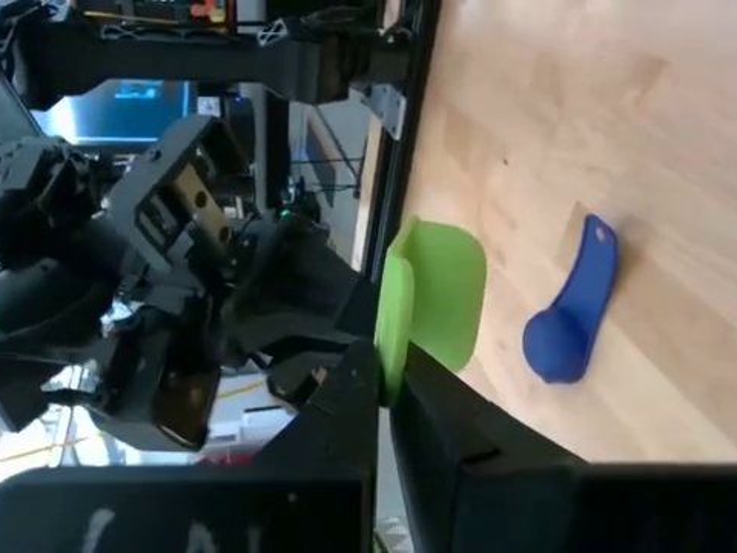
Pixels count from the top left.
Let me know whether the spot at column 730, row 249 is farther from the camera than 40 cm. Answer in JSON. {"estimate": false}
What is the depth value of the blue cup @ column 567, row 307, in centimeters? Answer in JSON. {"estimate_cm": 34.2}
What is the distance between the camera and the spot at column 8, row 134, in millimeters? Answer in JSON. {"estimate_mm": 326}
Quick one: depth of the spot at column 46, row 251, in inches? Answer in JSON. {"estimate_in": 10.0}
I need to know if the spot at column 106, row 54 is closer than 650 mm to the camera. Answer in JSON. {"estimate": true}
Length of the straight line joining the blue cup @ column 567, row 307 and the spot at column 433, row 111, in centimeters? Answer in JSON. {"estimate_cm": 28.1}
